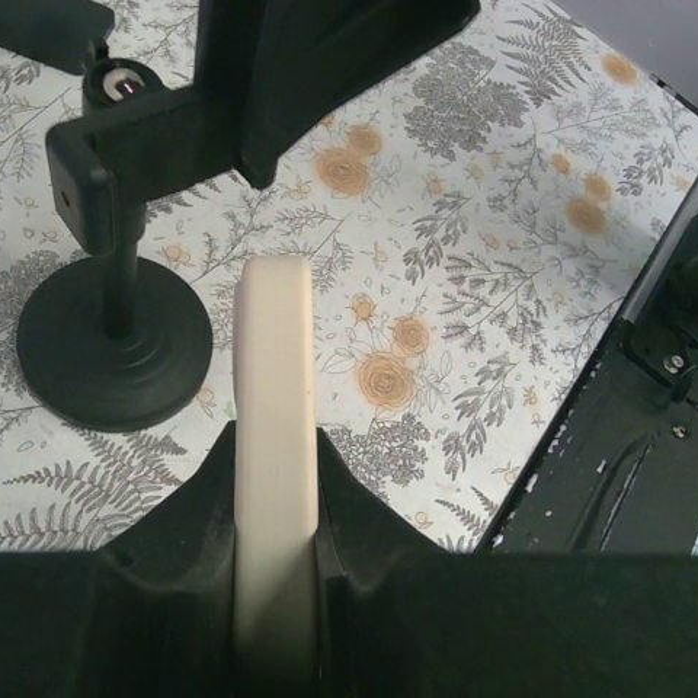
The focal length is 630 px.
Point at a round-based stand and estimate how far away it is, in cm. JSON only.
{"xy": [117, 384], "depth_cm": 35.5}
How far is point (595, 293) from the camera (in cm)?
50.2
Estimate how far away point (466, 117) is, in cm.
54.6
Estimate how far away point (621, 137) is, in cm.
59.2
